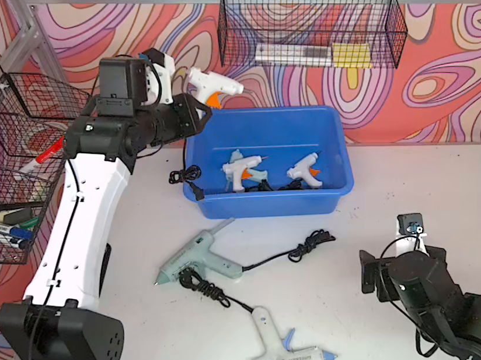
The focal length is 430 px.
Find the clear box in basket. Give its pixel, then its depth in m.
(299, 54), 0.837 m
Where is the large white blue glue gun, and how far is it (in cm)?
(276, 359), 81.5 cm
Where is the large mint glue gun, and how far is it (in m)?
(200, 251), 0.980 m
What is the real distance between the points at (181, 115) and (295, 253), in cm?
45.6
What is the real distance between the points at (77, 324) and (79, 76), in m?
0.820
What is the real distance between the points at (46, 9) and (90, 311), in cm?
78.4
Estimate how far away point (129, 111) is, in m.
0.567
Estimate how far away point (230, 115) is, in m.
1.151
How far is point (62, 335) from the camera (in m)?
0.430
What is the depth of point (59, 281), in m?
0.448
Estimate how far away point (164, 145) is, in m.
0.666
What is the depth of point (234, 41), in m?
1.030
